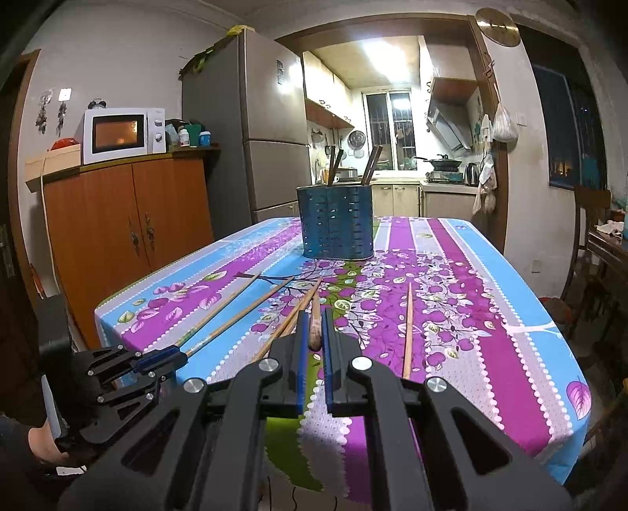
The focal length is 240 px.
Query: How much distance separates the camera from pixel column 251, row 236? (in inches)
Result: 29.0 in
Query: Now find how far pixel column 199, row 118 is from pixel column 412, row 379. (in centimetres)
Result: 153.5 cm
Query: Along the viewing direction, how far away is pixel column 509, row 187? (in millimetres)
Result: 1094 mm
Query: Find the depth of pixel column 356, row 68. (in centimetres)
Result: 234.4 cm
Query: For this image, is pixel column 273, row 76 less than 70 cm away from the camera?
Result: No
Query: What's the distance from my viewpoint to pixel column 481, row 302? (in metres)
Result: 0.264 m
